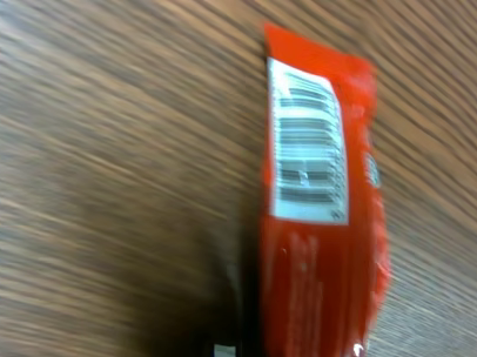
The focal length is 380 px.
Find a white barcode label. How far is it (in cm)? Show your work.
Pixel: (309, 195)
Opposite edges: (307, 73), (309, 221)
Size in pixels = √((309 − 307)² + (221 − 73)²) = 148 px
Actual size ≈ 3.5 cm
Distance = focal length × actual size / size in pixels = 380 × 3.5 / 148 = 9.0 cm
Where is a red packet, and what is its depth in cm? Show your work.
Pixel: (324, 253)
Opposite edges: (261, 223), (383, 223)
Size in pixels = 383 − 261 = 122 px
Actual size ≈ 2.8 cm
Distance = focal length × actual size / size in pixels = 380 × 2.8 / 122 = 8.7 cm
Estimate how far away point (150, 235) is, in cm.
8.9
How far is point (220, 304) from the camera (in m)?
0.099
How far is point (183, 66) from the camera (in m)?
0.084
